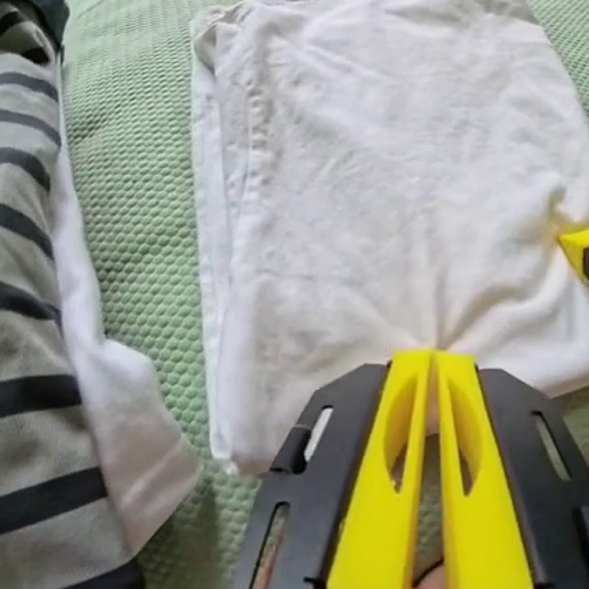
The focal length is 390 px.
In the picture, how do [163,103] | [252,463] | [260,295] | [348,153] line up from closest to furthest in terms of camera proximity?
[252,463] < [260,295] < [348,153] < [163,103]

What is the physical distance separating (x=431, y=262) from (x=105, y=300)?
199 mm

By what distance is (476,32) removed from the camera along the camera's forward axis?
0.934 ft

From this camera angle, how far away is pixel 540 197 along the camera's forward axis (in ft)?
0.69

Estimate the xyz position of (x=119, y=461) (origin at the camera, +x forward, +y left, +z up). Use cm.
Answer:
(14.9, 7.7, -6.3)

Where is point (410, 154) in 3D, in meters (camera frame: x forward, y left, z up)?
(0.241, -0.070, 0.093)

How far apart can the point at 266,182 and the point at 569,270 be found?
0.19 m

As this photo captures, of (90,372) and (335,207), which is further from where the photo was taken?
(335,207)

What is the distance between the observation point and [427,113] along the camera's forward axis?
25.3 centimetres

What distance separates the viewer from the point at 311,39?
30.0 centimetres

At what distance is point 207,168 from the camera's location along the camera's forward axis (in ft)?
0.85

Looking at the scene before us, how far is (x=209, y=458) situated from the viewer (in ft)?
0.65

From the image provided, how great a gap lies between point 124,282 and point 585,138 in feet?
1.09

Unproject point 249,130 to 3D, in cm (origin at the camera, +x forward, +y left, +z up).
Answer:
(26.4, 3.6, 11.2)

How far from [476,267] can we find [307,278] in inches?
3.74

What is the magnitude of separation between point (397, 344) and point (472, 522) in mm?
134

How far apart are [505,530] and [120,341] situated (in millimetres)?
225

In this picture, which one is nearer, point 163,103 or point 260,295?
point 260,295

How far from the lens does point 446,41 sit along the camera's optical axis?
28.3 centimetres

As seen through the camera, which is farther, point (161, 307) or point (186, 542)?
point (161, 307)

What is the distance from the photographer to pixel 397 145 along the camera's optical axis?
24.5 cm

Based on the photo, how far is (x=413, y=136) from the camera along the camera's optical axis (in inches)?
9.68

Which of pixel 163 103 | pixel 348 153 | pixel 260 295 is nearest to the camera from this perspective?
pixel 260 295
